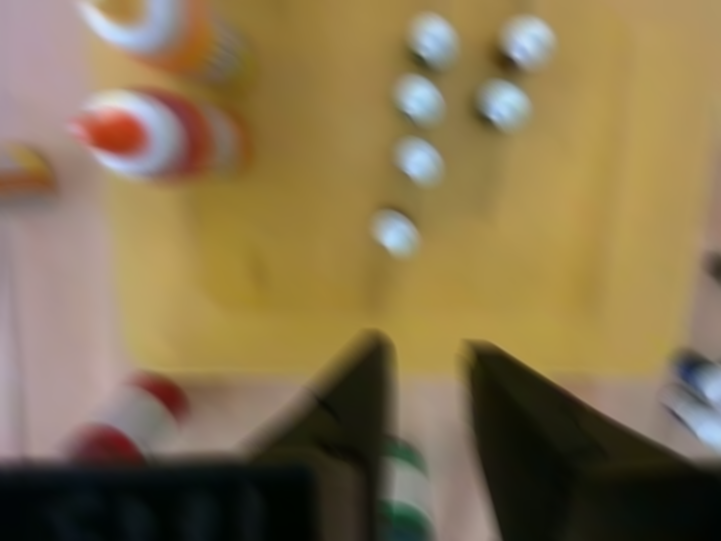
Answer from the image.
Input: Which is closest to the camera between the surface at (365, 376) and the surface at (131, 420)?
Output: surface at (365, 376)
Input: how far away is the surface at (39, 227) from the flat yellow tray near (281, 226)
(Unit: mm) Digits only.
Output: 135
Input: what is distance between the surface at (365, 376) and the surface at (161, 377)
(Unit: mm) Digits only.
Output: 253
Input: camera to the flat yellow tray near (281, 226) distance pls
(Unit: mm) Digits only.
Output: 275
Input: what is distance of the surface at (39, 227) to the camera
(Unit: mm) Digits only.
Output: 281
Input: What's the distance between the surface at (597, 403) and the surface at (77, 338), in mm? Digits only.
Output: 318
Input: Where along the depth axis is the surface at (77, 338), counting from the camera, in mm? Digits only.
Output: 296
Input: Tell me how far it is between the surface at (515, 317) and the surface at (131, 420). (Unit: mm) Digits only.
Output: 218
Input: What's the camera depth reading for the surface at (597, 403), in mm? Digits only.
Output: 294
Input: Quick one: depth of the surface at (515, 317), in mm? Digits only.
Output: 283
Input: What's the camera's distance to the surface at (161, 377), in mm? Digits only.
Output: 300
